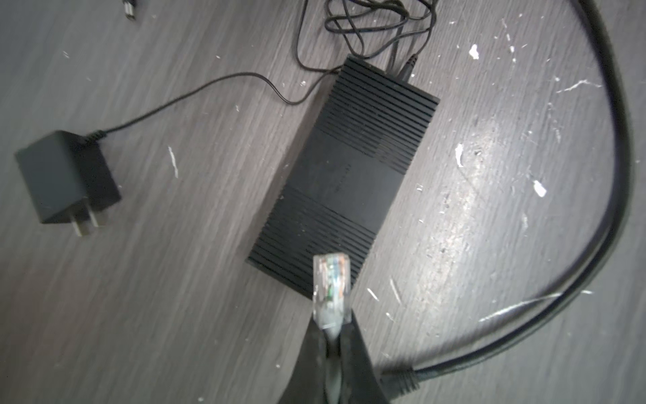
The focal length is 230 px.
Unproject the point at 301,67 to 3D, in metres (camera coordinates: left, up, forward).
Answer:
(0.023, 0.092, 0.175)

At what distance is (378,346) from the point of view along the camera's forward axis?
0.158 meters

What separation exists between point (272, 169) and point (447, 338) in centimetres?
16.7

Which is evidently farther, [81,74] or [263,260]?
[81,74]

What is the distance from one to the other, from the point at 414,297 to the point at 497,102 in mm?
148

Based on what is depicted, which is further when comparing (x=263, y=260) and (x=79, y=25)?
(x=79, y=25)

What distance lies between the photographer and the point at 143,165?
6.81 inches

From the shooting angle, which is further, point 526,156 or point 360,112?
point 526,156

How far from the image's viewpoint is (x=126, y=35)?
0.182 meters

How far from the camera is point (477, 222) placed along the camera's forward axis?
163 millimetres

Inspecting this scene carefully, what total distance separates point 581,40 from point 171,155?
1.060 feet

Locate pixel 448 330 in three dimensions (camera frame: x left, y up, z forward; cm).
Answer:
(-8.2, -8.9, 15.8)

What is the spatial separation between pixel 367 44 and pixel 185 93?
147 millimetres

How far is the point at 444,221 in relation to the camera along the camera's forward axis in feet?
0.535

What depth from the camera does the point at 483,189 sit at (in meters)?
0.164

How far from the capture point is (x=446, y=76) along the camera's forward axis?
0.172 meters

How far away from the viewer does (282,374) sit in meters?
0.158
